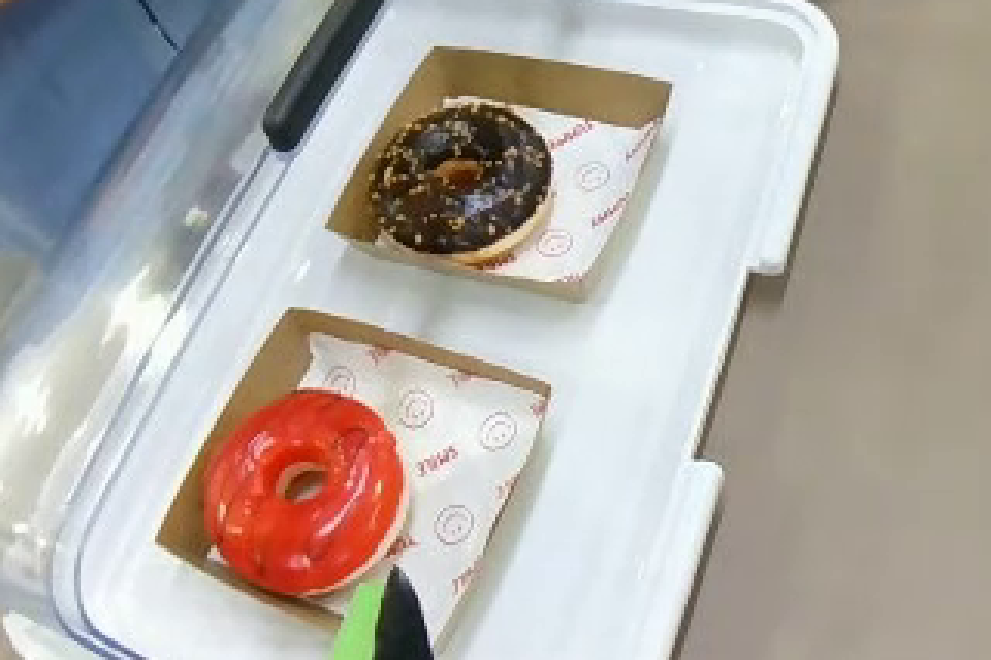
If a vertical line swept across the image from left to right, which would it hit last: the red-glazed donut located at (x=311, y=543) or the chocolate donut located at (x=462, y=178)?
the chocolate donut
Which object has less sideways clearance from the picture's right border, the red-glazed donut located at (x=311, y=543) or the chocolate donut located at (x=462, y=178)?
the chocolate donut
